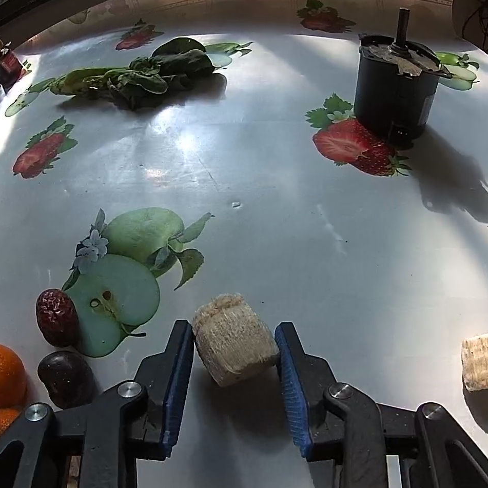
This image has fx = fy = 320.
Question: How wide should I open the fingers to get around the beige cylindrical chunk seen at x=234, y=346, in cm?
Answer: 2.6 centimeters

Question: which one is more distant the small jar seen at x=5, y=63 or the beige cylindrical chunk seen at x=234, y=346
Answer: the small jar

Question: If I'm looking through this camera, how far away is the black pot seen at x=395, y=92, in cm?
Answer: 16.1 centimeters

